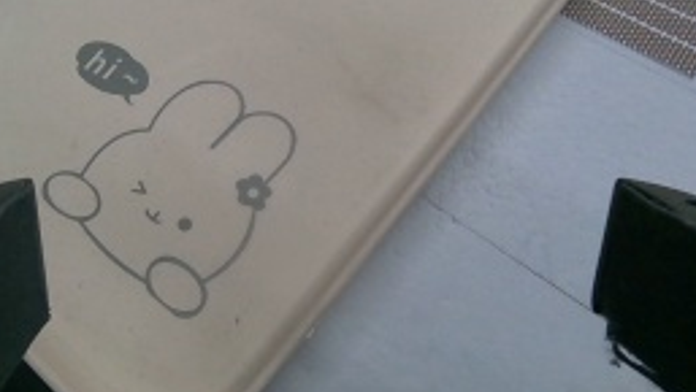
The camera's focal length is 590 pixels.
3D distance between the rabbit drawing located at (158, 198) and point (212, 282)	3.4 cm
estimated depth of the rabbit drawing located at (158, 198)	18.3 cm
range point (58, 155) to point (234, 185)	6.1 cm
measured depth of point (58, 155)	18.6 cm
